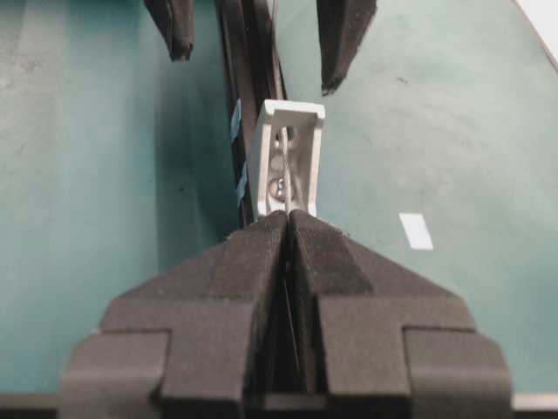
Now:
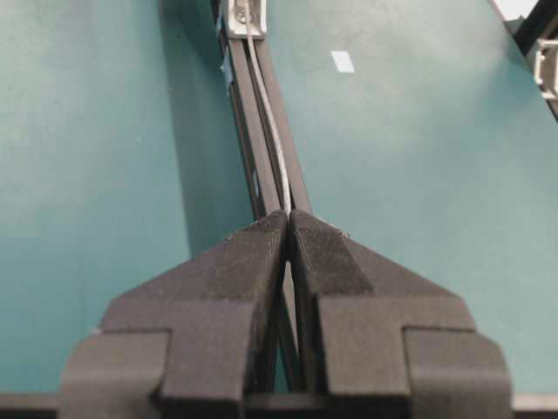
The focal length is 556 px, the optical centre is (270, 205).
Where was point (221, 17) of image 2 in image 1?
[245, 181]
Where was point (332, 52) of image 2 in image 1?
[401, 216]
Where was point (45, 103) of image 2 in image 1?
out of view
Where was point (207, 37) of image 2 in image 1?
[224, 190]
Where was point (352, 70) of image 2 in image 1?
[430, 245]
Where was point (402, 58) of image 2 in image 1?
[498, 224]
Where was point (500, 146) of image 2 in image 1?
out of view
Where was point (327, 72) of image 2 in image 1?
[395, 250]
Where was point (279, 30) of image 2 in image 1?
[326, 180]
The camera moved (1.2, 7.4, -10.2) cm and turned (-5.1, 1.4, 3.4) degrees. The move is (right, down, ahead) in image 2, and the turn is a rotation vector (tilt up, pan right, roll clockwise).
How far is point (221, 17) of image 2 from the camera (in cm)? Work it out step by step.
In image 1: (245, 181)
Lens distortion: small
Corrected for the turn = (245, 181) rotated by (5.1, -1.4, -3.4) degrees = (228, 133)
Parallax in y = 133 − 17 = 116 px
Pixels from centre = 133 − 205 = -72 px
Depth = (focal length × move down − pixels from centre × move ahead) ÷ parallax = (556 × 7.4 − (-72) × (-10.2)) ÷ 116 = (4114.4 − 734.4) ÷ 116 = 3380 ÷ 116 = 29.1 cm
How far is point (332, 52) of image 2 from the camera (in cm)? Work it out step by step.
In image 1: (401, 216)
Lens distortion: small
Corrected for the turn = (401, 216) rotated by (5.1, -1.4, -3.4) degrees = (386, 159)
Parallax in y = 159 − 52 = 107 px
Pixels from centre = 159 − 205 = -46 px
Depth = (focal length × move down − pixels from centre × move ahead) ÷ parallax = (556 × 7.4 − (-46) × (-10.2)) ÷ 107 = (4114.4 − 469.2) ÷ 107 = 3645.2 ÷ 107 = 34.1 cm
